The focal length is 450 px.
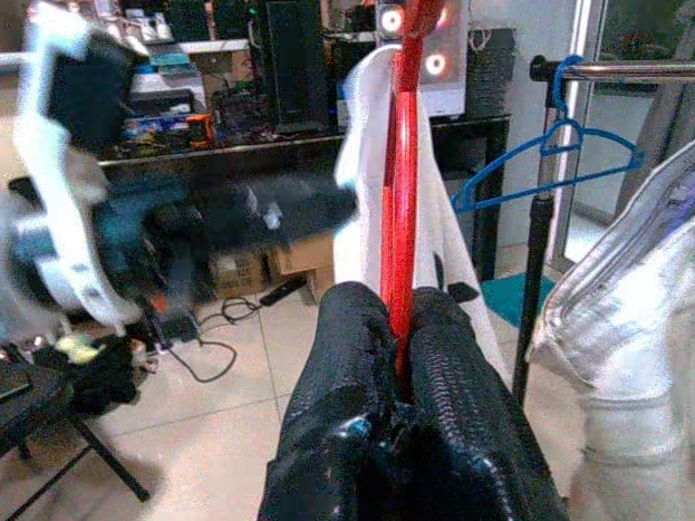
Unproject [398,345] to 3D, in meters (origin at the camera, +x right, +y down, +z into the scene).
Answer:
(0.009, 0.015, 0.079)

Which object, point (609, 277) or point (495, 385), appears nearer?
point (495, 385)

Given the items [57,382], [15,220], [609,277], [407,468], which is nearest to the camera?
[407,468]

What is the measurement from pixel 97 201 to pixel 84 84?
0.129ft

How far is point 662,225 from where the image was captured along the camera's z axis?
0.429 m

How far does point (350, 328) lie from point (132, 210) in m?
0.126

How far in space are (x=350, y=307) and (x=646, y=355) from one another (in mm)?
443

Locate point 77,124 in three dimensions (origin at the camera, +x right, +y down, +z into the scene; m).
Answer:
(-0.091, -0.046, 0.152)

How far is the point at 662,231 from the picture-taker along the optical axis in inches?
16.85

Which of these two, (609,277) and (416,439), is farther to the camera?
(609,277)

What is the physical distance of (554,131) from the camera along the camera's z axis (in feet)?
1.961

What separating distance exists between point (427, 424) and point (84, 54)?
15.2 centimetres

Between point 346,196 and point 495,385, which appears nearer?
point 495,385

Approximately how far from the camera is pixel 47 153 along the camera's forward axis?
0.497ft

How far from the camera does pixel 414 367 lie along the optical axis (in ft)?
0.236

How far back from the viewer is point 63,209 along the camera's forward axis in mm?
157

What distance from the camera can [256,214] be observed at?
0.591ft

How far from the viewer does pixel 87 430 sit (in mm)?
1021

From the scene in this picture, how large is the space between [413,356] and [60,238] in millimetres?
142

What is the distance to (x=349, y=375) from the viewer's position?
6.5cm

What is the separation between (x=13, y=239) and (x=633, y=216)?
49.0 centimetres

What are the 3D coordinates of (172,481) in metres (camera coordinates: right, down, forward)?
(-0.399, 0.502, 1.035)

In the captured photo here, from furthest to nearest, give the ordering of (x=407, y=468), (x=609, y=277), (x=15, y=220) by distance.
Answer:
(x=609, y=277) > (x=15, y=220) > (x=407, y=468)
